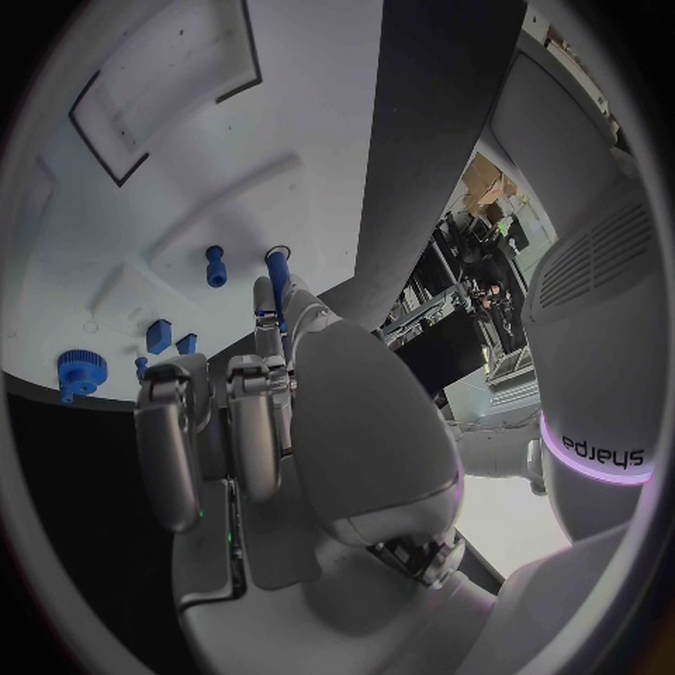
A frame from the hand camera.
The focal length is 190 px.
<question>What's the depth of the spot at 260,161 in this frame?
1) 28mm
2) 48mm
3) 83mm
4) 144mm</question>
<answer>3</answer>
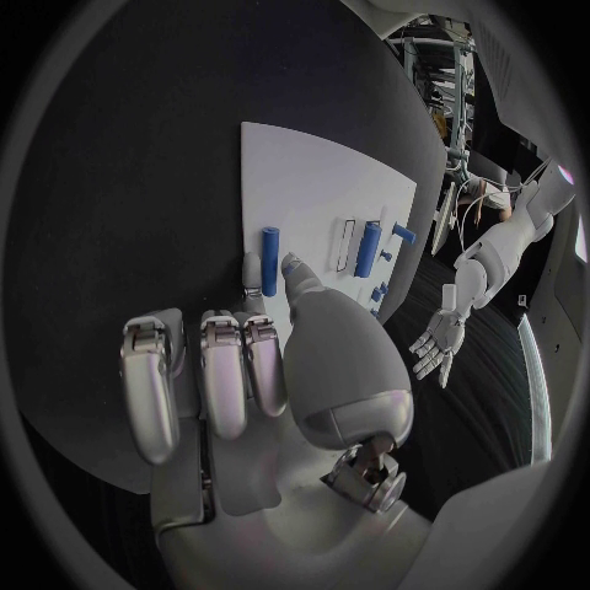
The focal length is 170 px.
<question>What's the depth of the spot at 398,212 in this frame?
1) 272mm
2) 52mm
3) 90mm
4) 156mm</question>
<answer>1</answer>
